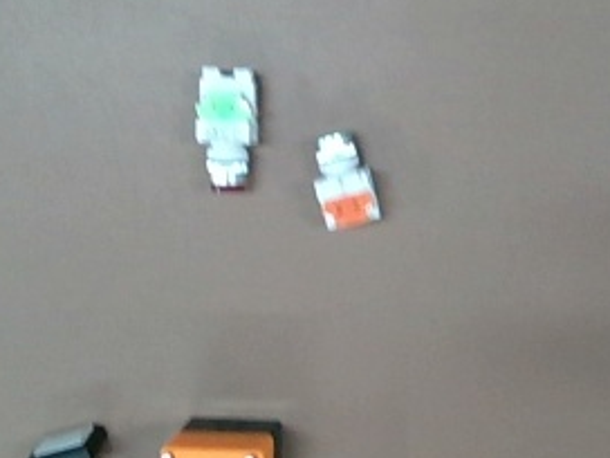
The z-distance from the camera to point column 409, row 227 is 61.6 cm.
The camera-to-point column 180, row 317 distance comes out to 65.3 cm.
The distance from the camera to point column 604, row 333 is 60.1 cm.
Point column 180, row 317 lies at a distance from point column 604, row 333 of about 30.8 cm.
